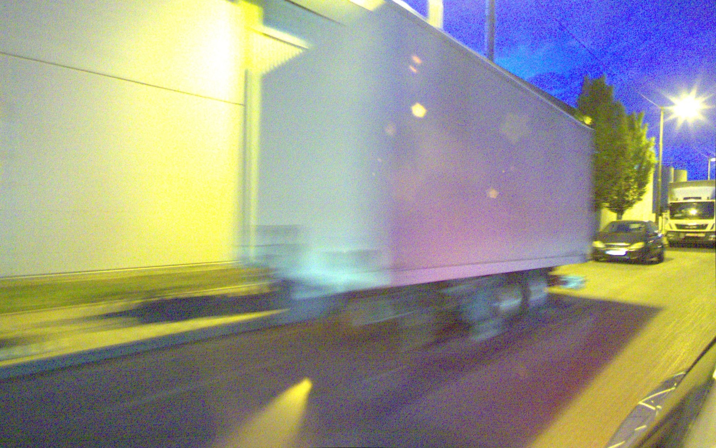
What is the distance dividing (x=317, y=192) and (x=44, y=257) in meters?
6.22

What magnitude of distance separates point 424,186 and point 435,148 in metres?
0.43

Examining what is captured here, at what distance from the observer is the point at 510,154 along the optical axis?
195 inches

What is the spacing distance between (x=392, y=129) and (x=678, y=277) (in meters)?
10.3

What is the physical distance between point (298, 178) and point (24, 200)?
590 centimetres

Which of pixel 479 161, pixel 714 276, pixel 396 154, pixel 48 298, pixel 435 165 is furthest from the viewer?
pixel 714 276

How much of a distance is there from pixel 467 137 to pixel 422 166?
92 centimetres

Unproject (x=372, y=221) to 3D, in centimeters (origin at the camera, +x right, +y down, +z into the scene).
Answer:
(16, 2, 319)

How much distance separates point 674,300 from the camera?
22.4 feet

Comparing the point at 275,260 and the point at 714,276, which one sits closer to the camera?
the point at 275,260

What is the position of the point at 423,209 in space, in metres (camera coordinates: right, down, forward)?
(0.70, -0.10, 3.68)

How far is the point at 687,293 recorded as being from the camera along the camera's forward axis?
24.3 ft

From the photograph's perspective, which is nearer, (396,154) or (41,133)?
(396,154)

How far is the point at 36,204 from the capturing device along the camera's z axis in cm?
674

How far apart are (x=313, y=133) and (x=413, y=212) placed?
1290 millimetres

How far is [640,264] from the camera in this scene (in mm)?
12667

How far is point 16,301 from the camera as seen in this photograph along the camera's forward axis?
17.8 feet

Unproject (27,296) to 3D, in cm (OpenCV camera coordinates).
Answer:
(-512, 117, 582)

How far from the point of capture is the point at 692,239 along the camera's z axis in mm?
21102

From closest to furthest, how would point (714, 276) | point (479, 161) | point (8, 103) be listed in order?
point (479, 161)
point (8, 103)
point (714, 276)

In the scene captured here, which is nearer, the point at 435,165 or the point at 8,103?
the point at 435,165

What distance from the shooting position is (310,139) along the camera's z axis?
3.85m

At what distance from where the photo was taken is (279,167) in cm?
428
